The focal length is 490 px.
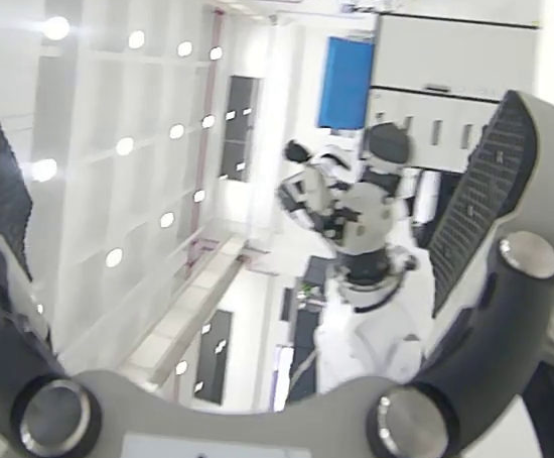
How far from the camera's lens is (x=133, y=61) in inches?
209.48

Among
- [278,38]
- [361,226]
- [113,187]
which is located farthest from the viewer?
[278,38]

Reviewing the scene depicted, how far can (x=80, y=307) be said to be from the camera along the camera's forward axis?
568.7 centimetres

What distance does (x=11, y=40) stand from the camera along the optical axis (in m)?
3.754

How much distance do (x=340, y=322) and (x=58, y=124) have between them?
4829 mm

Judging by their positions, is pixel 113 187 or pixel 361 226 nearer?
pixel 361 226

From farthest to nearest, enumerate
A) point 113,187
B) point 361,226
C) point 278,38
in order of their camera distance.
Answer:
point 278,38
point 113,187
point 361,226

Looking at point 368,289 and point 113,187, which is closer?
point 368,289

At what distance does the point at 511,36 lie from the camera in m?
2.154

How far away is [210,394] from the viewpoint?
298.60 inches

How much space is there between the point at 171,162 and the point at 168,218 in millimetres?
809

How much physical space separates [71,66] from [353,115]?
11.390ft

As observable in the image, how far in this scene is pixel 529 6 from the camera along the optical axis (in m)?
2.778

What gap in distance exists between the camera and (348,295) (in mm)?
538

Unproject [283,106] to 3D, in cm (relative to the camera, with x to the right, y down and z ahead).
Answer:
(14.7, -165.8, 661.0)

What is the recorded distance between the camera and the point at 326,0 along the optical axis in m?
6.166

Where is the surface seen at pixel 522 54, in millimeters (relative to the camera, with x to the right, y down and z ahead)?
(1110, -765, 2166)

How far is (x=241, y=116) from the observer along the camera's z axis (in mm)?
6793

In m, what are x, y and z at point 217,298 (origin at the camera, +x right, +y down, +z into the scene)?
(-0.816, 0.947, 7.195)

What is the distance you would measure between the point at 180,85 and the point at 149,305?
3.067 m

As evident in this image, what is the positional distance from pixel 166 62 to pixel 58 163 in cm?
202.7

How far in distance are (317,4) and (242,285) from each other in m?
4.026
